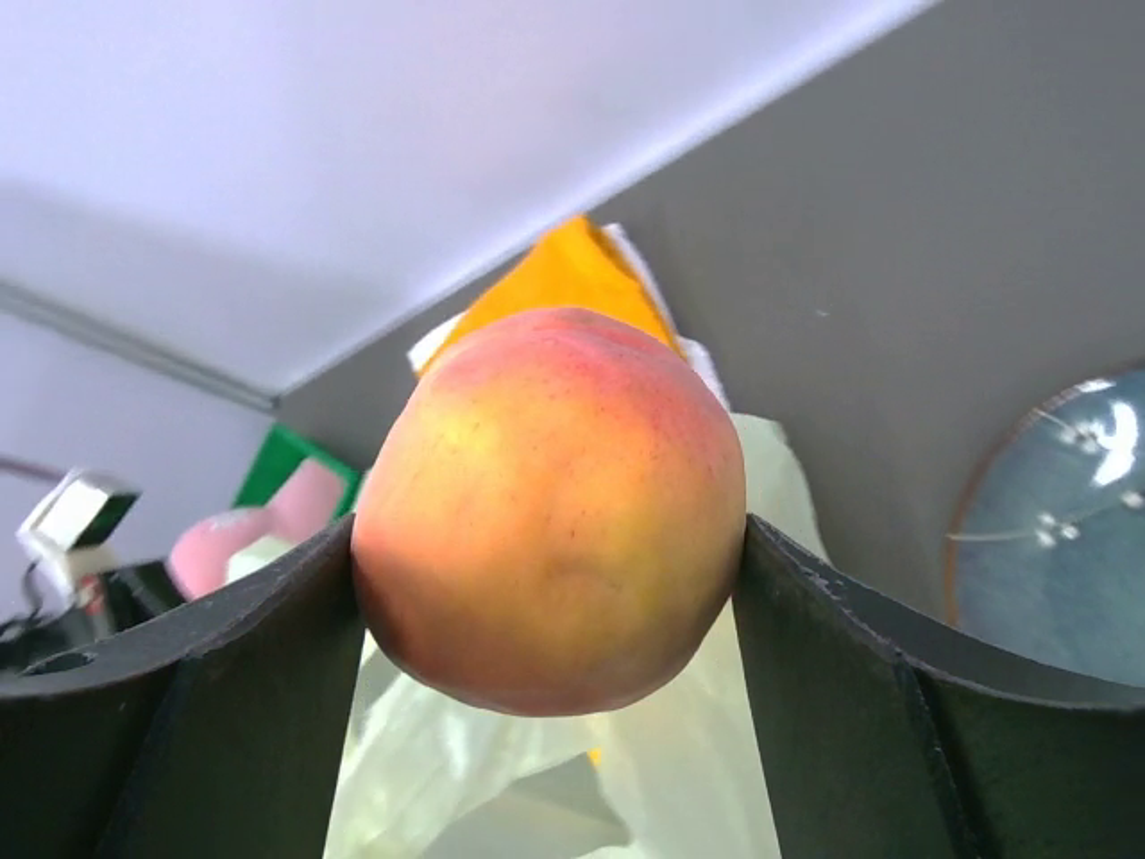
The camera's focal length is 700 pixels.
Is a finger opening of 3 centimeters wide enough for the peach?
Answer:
Nope.
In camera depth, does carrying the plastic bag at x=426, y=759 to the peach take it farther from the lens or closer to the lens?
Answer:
Closer.
